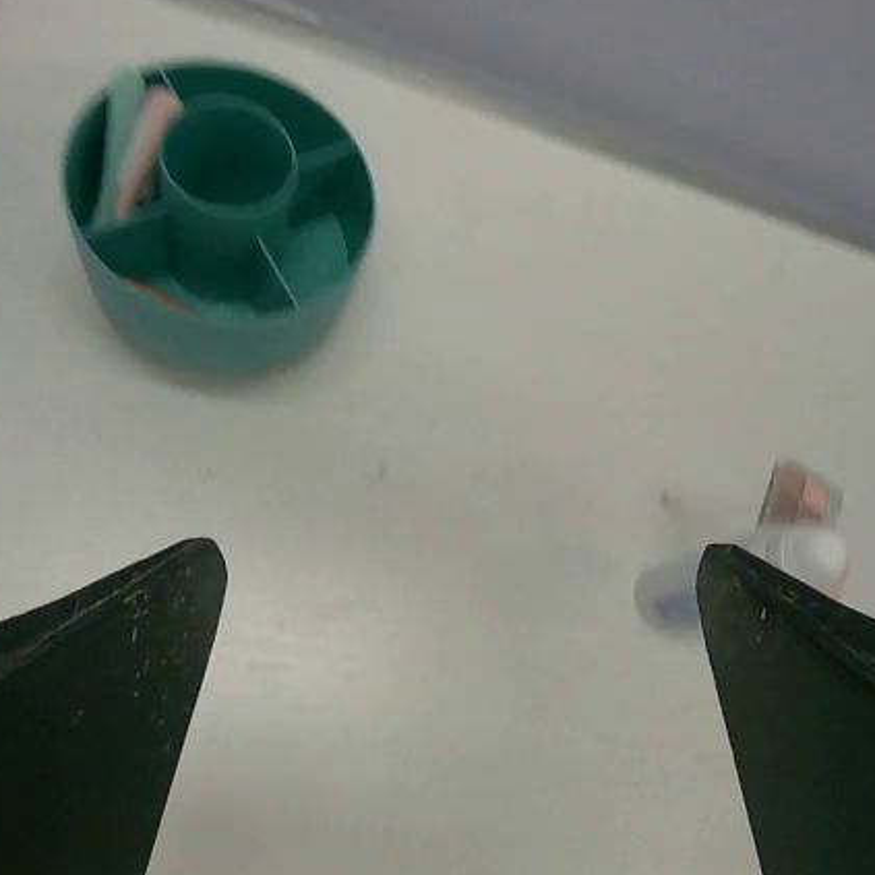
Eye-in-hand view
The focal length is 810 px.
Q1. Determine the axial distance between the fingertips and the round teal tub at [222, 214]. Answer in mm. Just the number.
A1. 240

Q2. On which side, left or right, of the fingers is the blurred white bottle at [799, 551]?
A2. right

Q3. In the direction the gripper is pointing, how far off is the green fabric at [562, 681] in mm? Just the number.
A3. No green fabric visible.

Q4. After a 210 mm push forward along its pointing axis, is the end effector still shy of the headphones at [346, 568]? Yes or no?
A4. Not in frame.

